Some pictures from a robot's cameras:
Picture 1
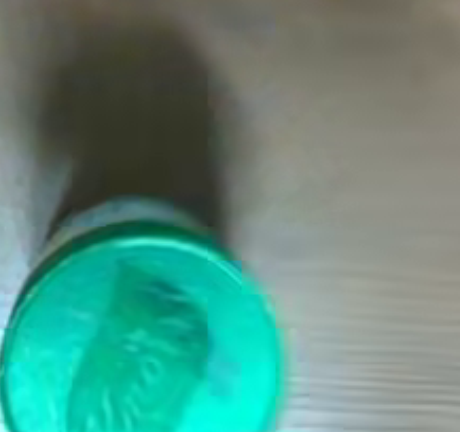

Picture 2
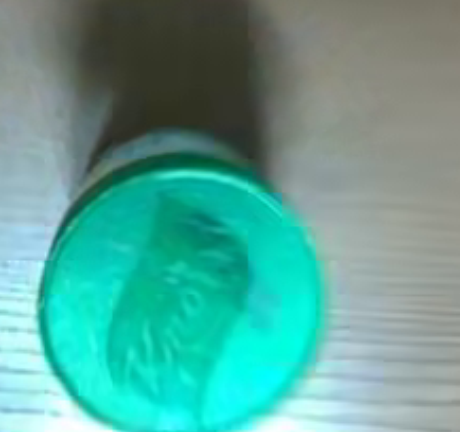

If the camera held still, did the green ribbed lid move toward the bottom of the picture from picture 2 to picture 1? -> yes
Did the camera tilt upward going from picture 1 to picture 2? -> no
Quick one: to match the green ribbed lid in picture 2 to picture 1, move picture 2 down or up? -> down
